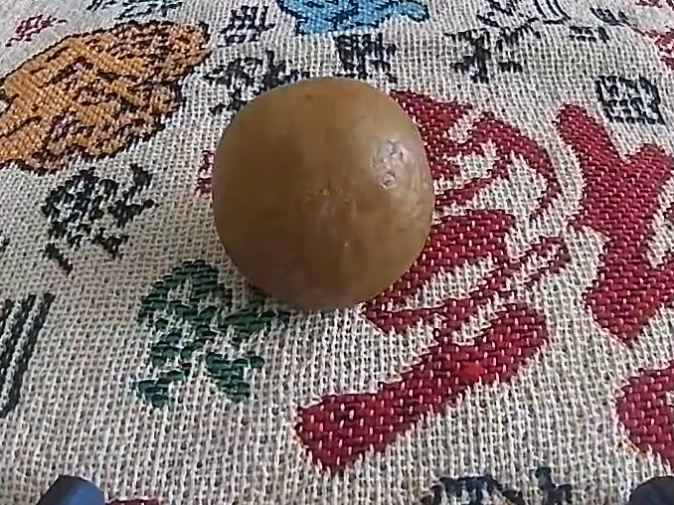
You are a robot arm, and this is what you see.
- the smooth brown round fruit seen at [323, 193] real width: 1.7 inches
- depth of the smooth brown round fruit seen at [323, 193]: 4.4 inches
